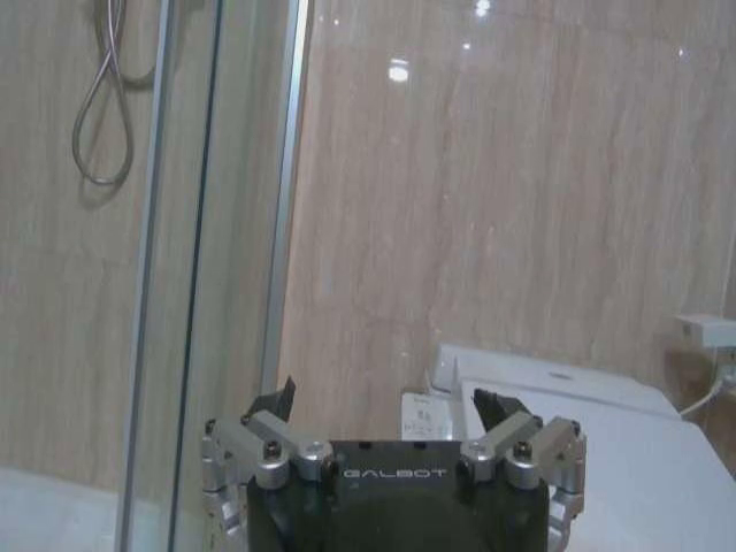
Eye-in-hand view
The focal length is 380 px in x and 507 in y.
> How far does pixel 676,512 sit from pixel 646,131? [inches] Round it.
approx 27 in
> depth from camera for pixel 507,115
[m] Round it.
Around 0.89 m.
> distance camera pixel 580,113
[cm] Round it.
Roughly 88 cm.
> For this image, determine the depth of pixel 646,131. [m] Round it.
I'd estimate 0.88 m.
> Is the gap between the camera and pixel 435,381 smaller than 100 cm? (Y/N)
Y
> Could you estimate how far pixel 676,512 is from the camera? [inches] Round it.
The depth is 19 in.
